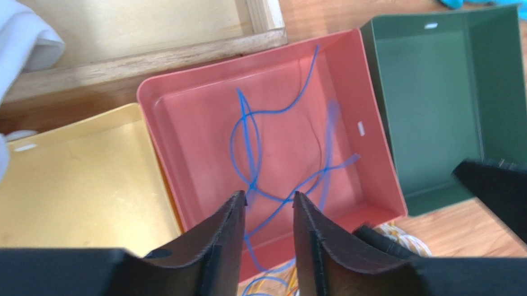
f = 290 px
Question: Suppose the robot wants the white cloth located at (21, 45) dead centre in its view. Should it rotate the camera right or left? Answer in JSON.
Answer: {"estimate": "left"}

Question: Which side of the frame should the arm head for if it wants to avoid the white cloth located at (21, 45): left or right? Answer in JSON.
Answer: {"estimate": "right"}

